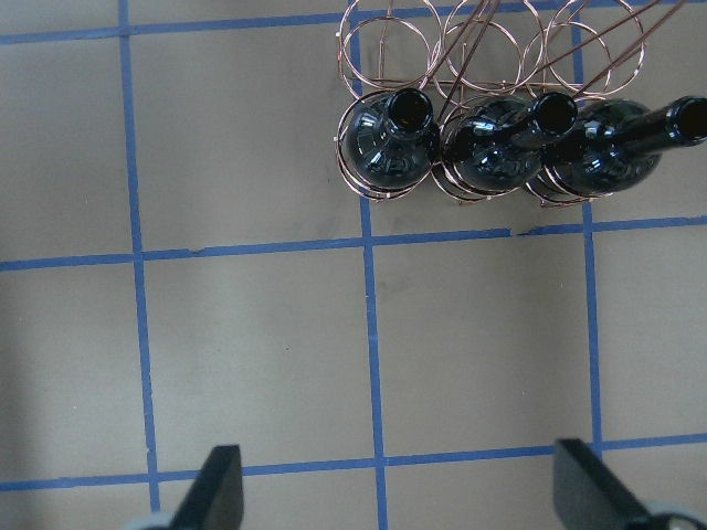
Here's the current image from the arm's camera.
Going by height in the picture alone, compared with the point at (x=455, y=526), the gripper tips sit higher.
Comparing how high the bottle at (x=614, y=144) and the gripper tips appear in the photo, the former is higher.
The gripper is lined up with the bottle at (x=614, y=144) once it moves 0.175 m to the right and 0.126 m up.
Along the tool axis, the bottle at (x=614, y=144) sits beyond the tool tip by 0.221 m.
